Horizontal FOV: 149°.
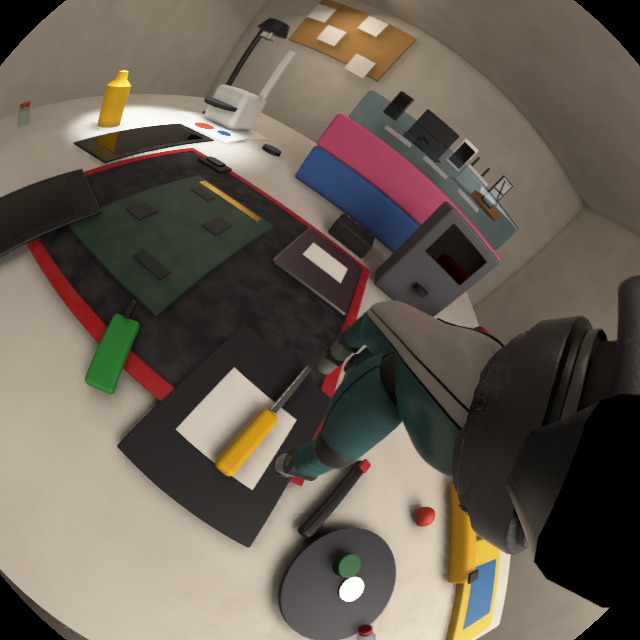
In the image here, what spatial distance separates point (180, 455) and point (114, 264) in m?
0.284

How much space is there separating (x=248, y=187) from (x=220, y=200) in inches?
6.46

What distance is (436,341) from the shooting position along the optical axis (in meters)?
0.071

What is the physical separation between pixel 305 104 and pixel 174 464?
3.117 m

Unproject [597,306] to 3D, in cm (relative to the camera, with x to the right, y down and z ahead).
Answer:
(236.1, -11.5, 112.1)

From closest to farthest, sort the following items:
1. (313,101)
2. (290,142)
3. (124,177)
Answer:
(124,177), (290,142), (313,101)

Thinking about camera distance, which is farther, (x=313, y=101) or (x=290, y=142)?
(x=313, y=101)

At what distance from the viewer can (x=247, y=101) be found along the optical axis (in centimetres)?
81.1

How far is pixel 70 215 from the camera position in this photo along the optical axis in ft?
0.783

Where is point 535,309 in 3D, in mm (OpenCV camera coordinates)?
(2210, -108, 1844)

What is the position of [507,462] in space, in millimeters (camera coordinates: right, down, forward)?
(34, 26, 30)

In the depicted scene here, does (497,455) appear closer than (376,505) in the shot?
Yes

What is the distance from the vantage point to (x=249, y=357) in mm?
332

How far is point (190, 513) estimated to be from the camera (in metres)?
0.181

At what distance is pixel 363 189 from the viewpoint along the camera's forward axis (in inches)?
33.97

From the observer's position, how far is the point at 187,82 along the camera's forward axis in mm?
1608

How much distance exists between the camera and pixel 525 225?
2.027 m

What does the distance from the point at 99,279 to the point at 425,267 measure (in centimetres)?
71.5

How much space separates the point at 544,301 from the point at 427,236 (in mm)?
2340

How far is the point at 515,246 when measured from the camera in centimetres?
222.1

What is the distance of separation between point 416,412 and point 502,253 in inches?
128.34

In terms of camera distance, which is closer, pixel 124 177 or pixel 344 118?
pixel 124 177

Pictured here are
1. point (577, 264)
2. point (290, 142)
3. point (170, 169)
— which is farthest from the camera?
point (577, 264)
